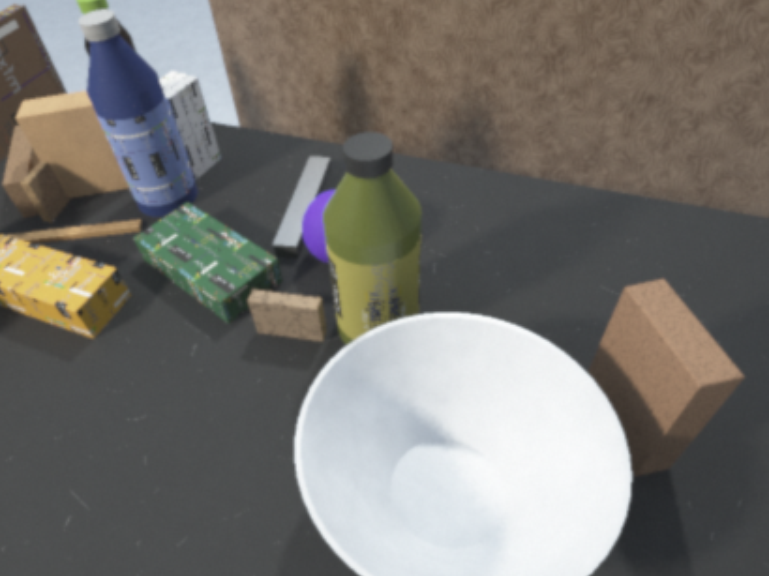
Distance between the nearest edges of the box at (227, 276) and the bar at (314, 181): 0.018 meters
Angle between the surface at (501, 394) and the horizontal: 56 degrees
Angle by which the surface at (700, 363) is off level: 0 degrees
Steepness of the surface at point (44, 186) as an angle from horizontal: 90 degrees
